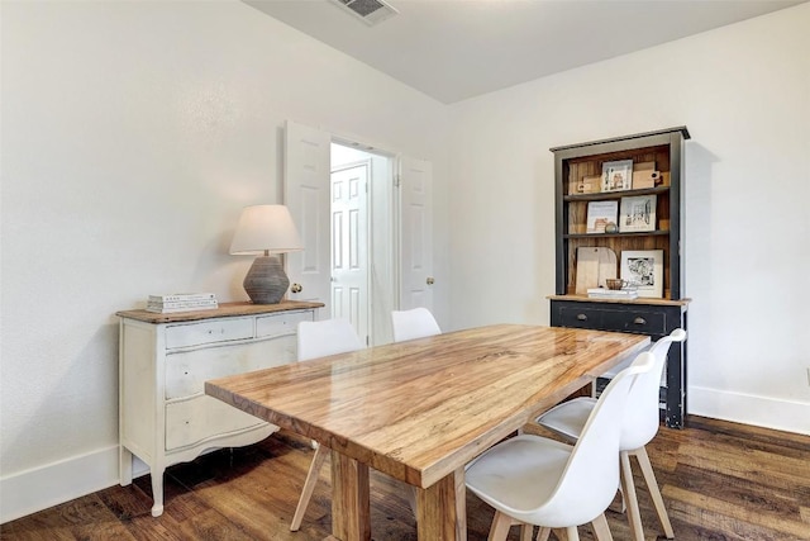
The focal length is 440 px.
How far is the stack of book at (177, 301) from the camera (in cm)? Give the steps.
Endpoints: (146, 304), (217, 302)
True size ≈ 35.0 cm
Size in pixels = sqrt((217 - 146)^2 + (304 - 302)^2) = 71 px
Depth = focal length * true size / size in pixels = 440 * 35.0 / 71 = 216.9 cm
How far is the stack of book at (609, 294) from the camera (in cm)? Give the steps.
Endpoints: (586, 293), (637, 294)
True size ≈ 35.8 cm
Size in pixels = sqrt((637 - 586)^2 + (294 - 293)^2) = 51 px
Depth = focal length * true size / size in pixels = 440 * 35.8 / 51 = 308.9 cm
